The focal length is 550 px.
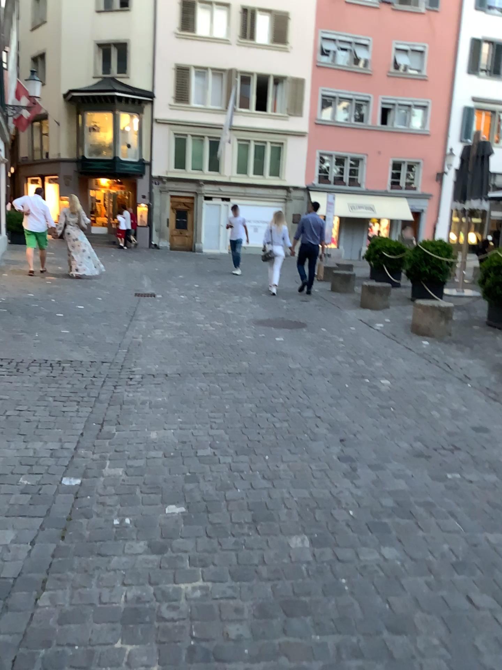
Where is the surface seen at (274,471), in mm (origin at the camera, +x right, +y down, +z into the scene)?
(133, 774, 2990)

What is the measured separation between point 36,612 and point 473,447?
2.69 meters

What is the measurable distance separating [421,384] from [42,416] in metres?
3.14

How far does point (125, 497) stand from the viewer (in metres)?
2.66

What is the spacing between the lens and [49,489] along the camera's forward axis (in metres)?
2.70

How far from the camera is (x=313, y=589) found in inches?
80.1

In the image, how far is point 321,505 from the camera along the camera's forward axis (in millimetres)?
2648

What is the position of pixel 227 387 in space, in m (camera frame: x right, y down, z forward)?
(-0.18, 0.48, 4.48)

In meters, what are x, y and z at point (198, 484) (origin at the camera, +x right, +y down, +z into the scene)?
(-0.26, 0.80, 2.82)

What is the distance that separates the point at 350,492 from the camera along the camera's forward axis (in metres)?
2.80

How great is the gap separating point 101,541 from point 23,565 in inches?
12.1

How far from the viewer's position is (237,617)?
1.87 metres

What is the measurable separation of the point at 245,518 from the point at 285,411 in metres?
1.53

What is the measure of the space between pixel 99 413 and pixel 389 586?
7.60ft

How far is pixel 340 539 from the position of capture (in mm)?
2369

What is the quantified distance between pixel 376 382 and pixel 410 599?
9.67 ft

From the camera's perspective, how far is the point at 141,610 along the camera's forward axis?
1.89m

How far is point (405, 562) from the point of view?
7.31 ft
